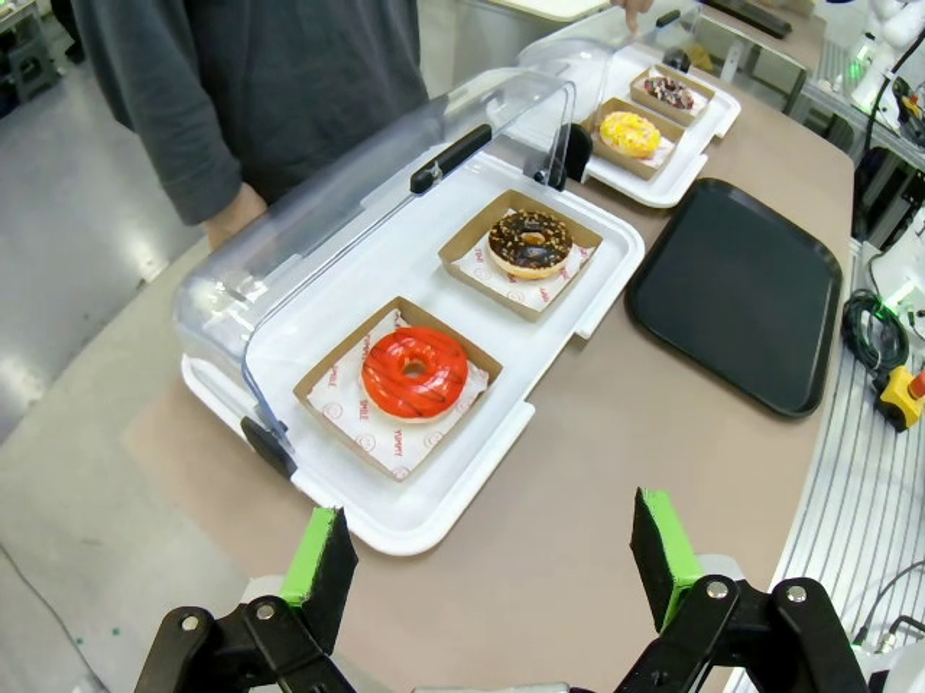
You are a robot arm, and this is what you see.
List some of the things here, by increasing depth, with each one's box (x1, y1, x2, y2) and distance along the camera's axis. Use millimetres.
clear plastic cover: [175, 68, 574, 442]; 332 mm
white plastic tray: [182, 153, 643, 556]; 419 mm
red frosted donut: [361, 328, 468, 420]; 466 mm
chocolate donut: [489, 211, 572, 279]; 564 mm
cardboard food tray: [438, 189, 603, 321]; 577 mm
black serving tray: [627, 179, 843, 417]; 598 mm
white plastic tray: [585, 46, 741, 208]; 671 mm
yellow frosted donut: [600, 111, 661, 159]; 693 mm
cardboard food tray: [582, 97, 685, 180]; 737 mm
chocolate donut: [645, 77, 694, 110]; 787 mm
cardboard food tray: [630, 64, 715, 126]; 792 mm

